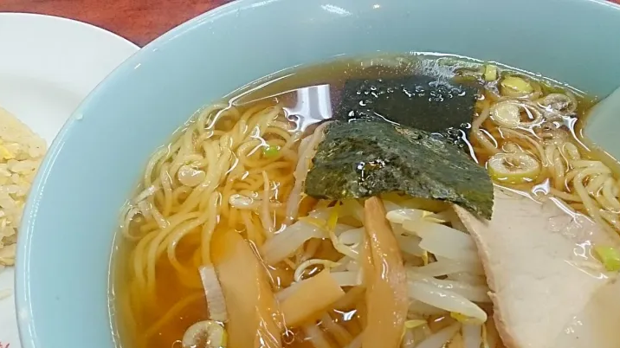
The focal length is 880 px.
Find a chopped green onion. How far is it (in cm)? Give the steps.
Location: (513, 167)
Opposite edges: (487, 167), (540, 168)
Apparent size = √((540 − 487)² + (168 − 167)²) = 53 px
Actual size ≈ 1.7 cm
Depth = focal length × actual size / apparent size = 880 × 1.7 / 53 = 28.2 cm
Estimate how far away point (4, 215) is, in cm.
34.3
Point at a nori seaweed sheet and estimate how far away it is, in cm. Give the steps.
Location: (396, 167)
Opposite edges: (316, 153), (493, 184)
Apparent size = √((493 − 316)² + (184 − 153)²) = 180 px
Actual size ≈ 5.2 cm
Depth = focal length × actual size / apparent size = 880 × 5.2 / 180 = 25.4 cm
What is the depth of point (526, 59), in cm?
30.8
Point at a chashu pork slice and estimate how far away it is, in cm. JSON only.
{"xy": [559, 294], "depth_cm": 24.9}
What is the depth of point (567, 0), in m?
0.29
